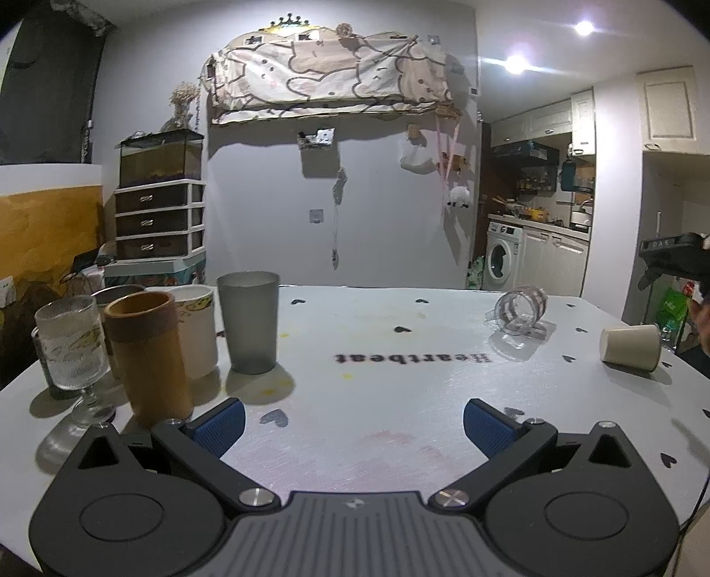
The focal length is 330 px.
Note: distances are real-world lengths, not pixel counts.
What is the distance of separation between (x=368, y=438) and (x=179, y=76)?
4.911 feet

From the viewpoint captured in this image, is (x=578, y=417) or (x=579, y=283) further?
(x=579, y=283)

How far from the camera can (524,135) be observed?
232.4 cm

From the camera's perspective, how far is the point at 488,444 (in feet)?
0.375

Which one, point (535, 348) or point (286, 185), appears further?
point (286, 185)

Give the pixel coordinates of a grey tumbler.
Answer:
(249,326)

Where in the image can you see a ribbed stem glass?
[73,346]

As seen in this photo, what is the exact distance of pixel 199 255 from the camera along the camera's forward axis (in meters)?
1.166

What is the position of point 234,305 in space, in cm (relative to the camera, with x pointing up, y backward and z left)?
(2.0, -33.8, 12.8)

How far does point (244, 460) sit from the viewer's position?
0.246m

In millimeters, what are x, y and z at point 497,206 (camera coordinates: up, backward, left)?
(1253, -3127, -1521)

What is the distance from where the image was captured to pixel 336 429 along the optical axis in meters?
0.293

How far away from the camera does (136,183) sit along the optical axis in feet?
3.089

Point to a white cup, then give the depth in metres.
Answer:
[195,329], 0.328 metres

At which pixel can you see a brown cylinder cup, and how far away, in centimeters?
(147, 355), 23.7 centimeters

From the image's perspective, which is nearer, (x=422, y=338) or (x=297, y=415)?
(x=297, y=415)

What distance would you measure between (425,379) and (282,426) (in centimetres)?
17.7

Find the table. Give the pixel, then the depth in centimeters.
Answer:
(377, 400), 34.1 centimeters

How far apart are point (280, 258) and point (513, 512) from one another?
1300 mm

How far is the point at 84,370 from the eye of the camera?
229 millimetres

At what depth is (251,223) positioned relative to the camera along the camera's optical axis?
47.92 inches

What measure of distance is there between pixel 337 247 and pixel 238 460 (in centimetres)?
111.4
